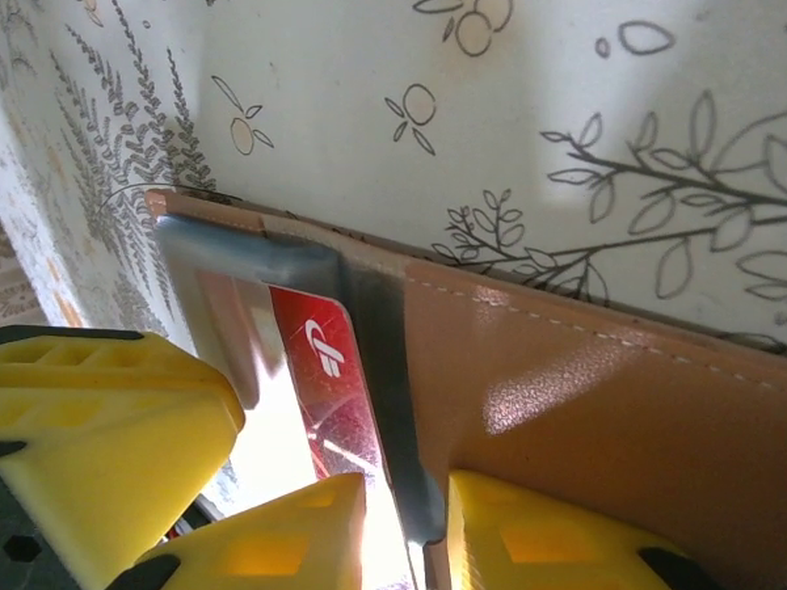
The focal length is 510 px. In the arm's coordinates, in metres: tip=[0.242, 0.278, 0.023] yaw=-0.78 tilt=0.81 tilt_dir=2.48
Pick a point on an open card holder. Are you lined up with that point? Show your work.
Open card holder: at (606, 418)
Going straight down, the gripper lands at: (428, 476)
Offset right in the image ≈ 0.028 m
Offset up in the image ≈ 0.030 m
Image right, in the arm's axes = (cos(yaw), sin(yaw)) = (cos(-0.78), sin(-0.78)) = (0.711, -0.703)
Image up, in the arm's axes = (-sin(yaw), cos(yaw)) = (0.703, 0.711)
Move = offset right × image right + offset up × image up = 0.028 × (0.711, -0.703) + 0.030 × (0.703, 0.711) = (0.041, 0.002) m
Target = tip + move = (0.242, 0.278) + (0.041, 0.002) = (0.283, 0.280) m
Distance to move = √(0.041² + 0.002²) = 0.041 m
Lined up (within 0.02 m)? 0.041 ≥ 0.02, so no
